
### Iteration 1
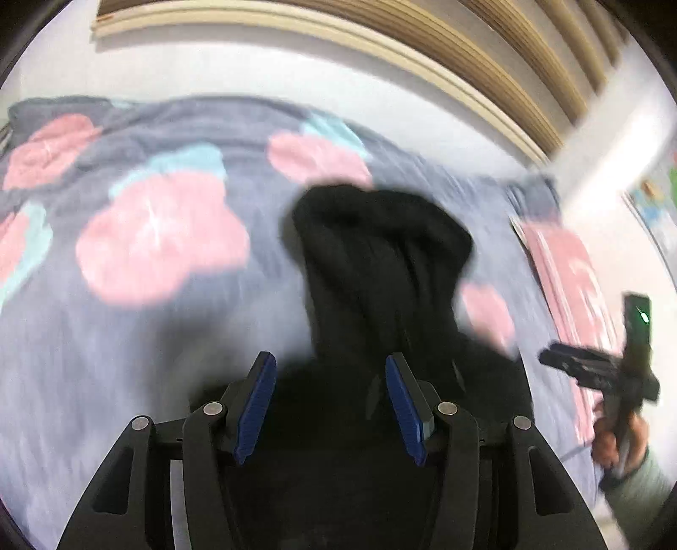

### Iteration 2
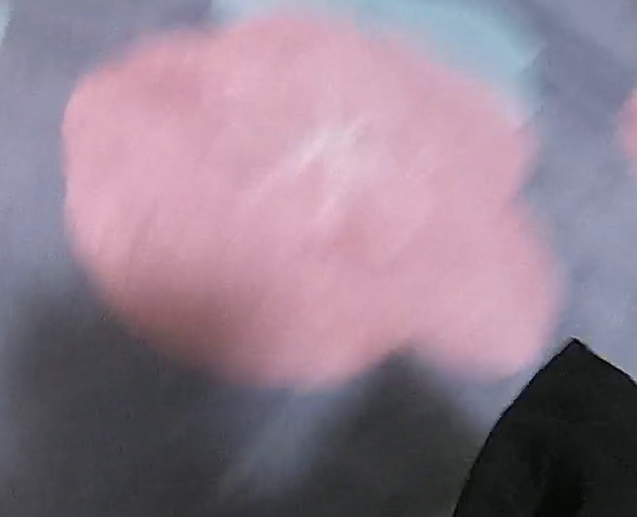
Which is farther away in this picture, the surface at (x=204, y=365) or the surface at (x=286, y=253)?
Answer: the surface at (x=286, y=253)
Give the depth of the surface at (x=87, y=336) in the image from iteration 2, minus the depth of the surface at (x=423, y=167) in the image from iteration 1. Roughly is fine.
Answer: -37 cm
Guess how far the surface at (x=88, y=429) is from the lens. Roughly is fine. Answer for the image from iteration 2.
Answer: 18 cm
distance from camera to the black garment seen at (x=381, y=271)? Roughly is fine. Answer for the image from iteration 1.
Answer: 35 cm
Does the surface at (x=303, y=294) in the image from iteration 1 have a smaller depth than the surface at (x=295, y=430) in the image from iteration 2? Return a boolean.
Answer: false
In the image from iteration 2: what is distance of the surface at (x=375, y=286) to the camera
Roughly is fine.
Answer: 25 cm
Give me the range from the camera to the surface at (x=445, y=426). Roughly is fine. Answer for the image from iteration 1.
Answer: 7 cm
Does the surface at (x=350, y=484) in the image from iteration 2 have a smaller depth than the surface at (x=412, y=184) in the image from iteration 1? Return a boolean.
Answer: true
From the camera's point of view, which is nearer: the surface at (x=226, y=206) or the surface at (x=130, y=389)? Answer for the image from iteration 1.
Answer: the surface at (x=130, y=389)
